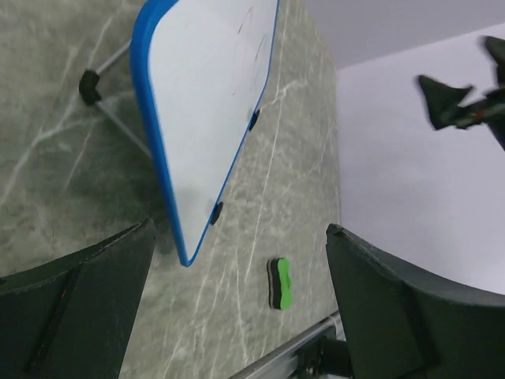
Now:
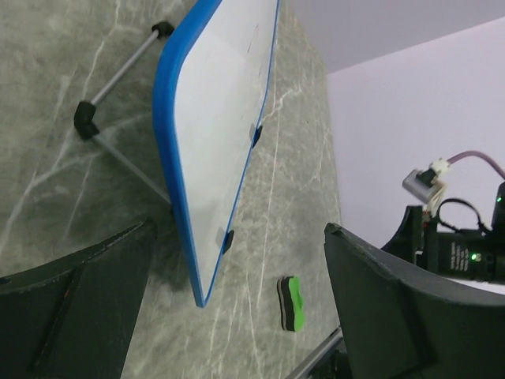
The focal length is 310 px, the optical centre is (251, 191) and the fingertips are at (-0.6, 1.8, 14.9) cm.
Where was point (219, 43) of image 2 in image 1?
[204, 11]
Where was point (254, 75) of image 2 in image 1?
[249, 54]
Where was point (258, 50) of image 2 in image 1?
[256, 30]
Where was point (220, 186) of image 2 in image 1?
[210, 162]
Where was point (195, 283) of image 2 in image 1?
[179, 248]
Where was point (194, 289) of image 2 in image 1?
[179, 252]
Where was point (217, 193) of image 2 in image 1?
[207, 170]
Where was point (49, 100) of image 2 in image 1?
[57, 66]
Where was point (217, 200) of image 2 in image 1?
[206, 176]
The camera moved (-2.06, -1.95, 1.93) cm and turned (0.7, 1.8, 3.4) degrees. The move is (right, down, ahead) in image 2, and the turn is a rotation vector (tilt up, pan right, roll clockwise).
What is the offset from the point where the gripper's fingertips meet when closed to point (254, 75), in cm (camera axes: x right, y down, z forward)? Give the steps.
In image 1: (249, 54)
Lens distortion: small
Without the rotation = (249, 54) rotated by (-0.7, -1.8, -3.4) degrees = (231, 59)
Disparity in x = 231 − 254 = -23 px
Pixels from centre = 231 − 251 = -20 px
Depth = (focal length × move right − pixels from centre × move ahead) / disparity = (310 × (-2.06) − (-20) × 1.93) / (-23) = (-638.6 − (-38.6)) / (-23) = -600 / (-23) = 26.1 cm
Right of the camera = (x − centre x) × depth / focal length = (254 − 251) × 26.1 / 310 = 0.3 cm
Down from the camera = (y − centre y) × depth / focal length = (75 − 191) × 26.1 / 310 = -9.8 cm
From the fingertips = (right, down, depth) − fingertips = (0.3, -9.8, 26.1) − (-0.6, 1.8, 14.9) = (0.9, -11.6, 11.2) cm
Between the fingers? no
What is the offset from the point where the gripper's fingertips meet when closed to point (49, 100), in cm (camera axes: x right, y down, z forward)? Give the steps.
In image 1: (57, 66)
Lens distortion: small
Without the rotation = (57, 66) rotated by (-0.7, -1.8, -3.4) degrees = (37, 80)
Disparity in y = 80 − 100 = -20 px
Pixels from centre = 80 − 191 = -111 px
Depth = (focal length × move down − pixels from centre × move ahead) / disparity = (310 × (-1.95) − (-111) × 1.93) / (-20) = (-604.5 − (-214.23)) / (-20) = -390.27 / (-20) = 19.5 cm
Right of the camera ≈ -12.9 cm
Down from the camera ≈ -5.8 cm
From the fingertips = (right, down, depth) − fingertips = (-12.9, -5.8, 19.5) − (-0.6, 1.8, 14.9) = (-12.3, -7.6, 4.6) cm
Between the fingers? no
